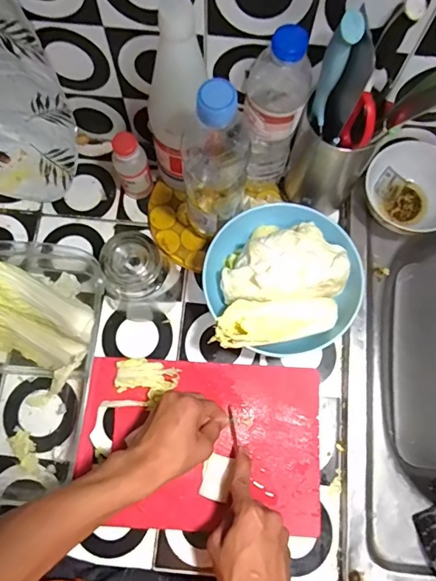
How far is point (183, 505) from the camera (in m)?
0.495
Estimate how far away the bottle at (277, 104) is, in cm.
48.0
